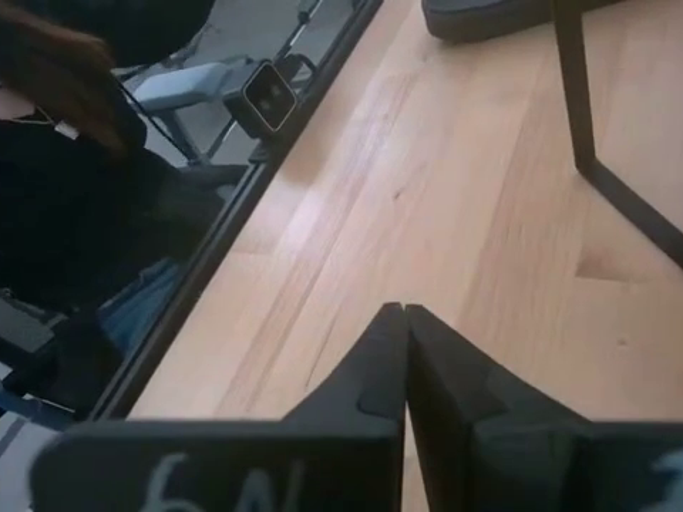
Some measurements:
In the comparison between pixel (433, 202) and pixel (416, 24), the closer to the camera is pixel (433, 202).
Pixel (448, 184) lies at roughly 27 cm from the camera.
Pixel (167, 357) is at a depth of 31 cm.
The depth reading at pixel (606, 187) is 22 cm.
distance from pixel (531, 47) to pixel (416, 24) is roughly 13 cm
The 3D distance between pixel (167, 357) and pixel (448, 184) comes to 21 cm.
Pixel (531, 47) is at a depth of 31 cm.
